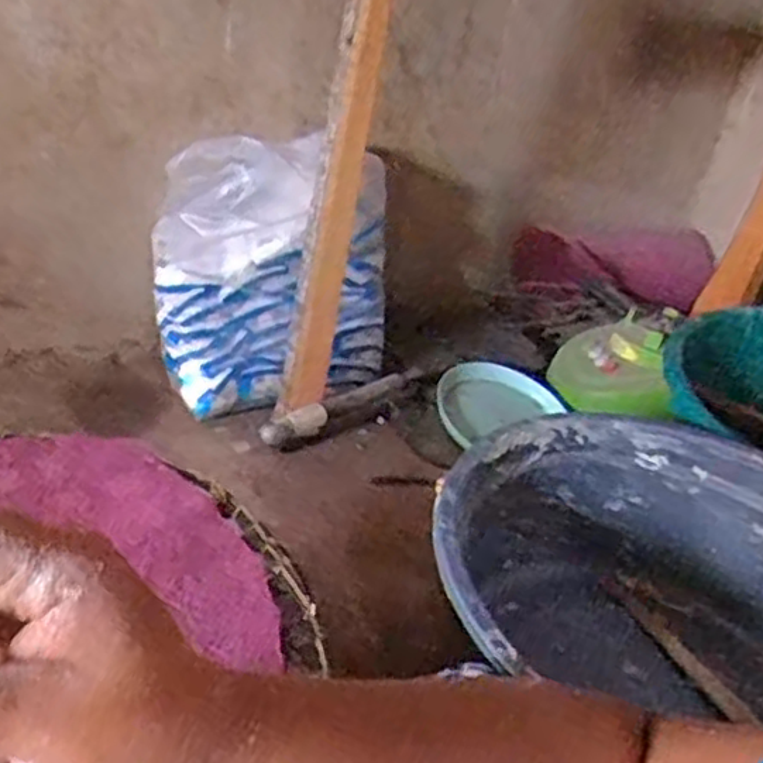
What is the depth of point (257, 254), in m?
0.954
